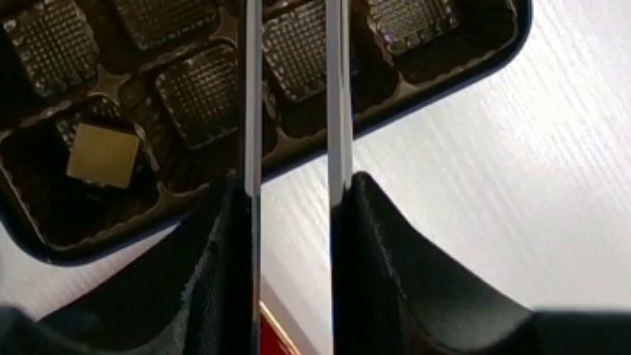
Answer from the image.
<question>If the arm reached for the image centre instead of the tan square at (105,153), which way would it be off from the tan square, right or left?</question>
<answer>right</answer>
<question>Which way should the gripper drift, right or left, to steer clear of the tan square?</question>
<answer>right</answer>
